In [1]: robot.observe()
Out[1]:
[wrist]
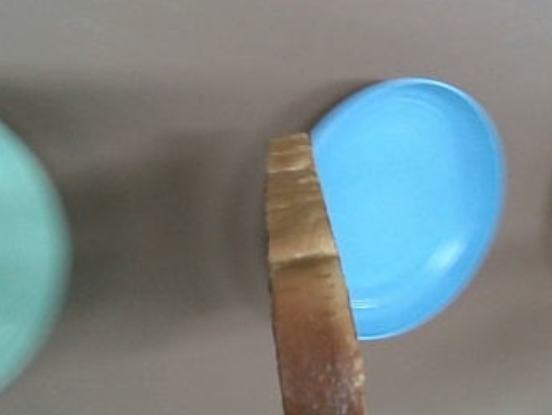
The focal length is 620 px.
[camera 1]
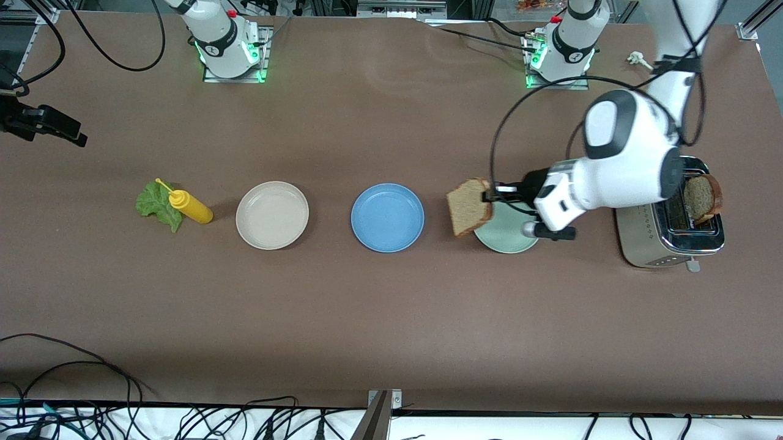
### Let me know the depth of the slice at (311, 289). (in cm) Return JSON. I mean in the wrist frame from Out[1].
{"estimate_cm": 14.6}

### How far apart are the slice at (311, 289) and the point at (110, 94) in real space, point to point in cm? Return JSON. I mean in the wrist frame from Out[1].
{"estimate_cm": 24.6}

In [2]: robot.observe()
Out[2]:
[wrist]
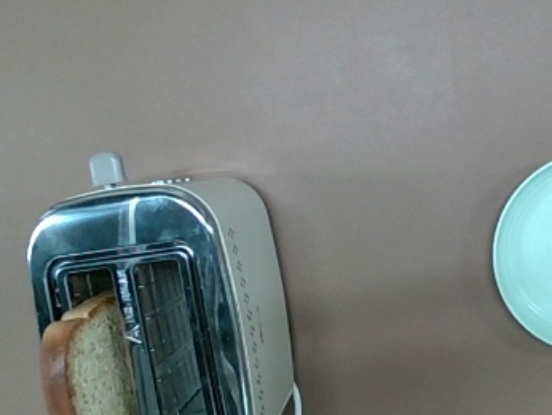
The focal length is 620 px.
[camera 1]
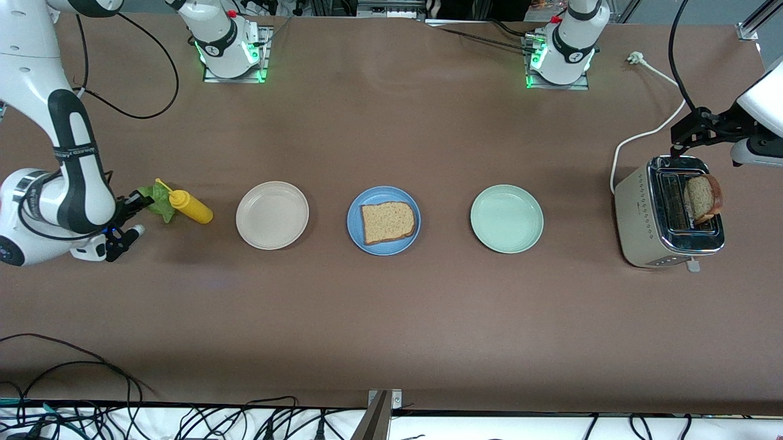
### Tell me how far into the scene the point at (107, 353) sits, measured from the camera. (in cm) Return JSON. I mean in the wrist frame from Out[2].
{"estimate_cm": 48.3}

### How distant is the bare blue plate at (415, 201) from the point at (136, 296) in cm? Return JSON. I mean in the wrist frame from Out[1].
{"estimate_cm": 21.8}

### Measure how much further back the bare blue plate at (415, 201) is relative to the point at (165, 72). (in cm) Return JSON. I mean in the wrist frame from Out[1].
{"estimate_cm": 11.2}

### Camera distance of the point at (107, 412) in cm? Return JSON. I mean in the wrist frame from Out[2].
{"estimate_cm": 47.3}

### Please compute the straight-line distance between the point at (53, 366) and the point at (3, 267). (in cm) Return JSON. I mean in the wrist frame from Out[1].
{"estimate_cm": 7.5}

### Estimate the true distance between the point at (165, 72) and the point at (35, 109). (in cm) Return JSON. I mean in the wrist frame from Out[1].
{"estimate_cm": 7.0}

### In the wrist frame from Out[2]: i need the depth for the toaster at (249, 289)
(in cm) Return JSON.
{"estimate_cm": 50.7}

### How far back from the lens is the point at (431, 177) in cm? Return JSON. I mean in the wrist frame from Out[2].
{"estimate_cm": 59.8}

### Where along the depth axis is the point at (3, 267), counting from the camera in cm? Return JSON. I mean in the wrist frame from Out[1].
{"estimate_cm": 35.3}

